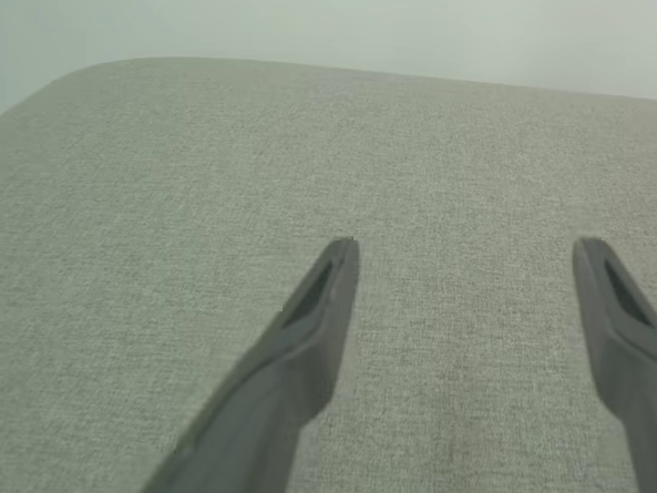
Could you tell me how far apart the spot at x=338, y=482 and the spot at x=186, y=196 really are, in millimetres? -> 173
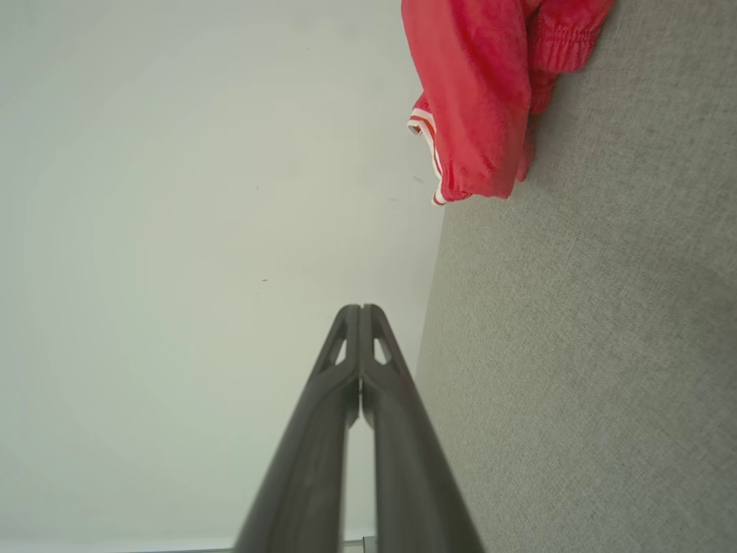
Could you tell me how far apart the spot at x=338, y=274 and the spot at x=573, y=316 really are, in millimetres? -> 434
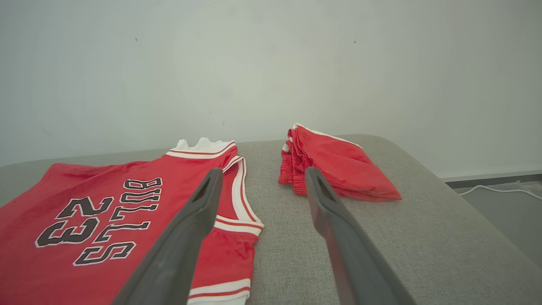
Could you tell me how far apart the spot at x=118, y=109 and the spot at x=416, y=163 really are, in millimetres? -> 763
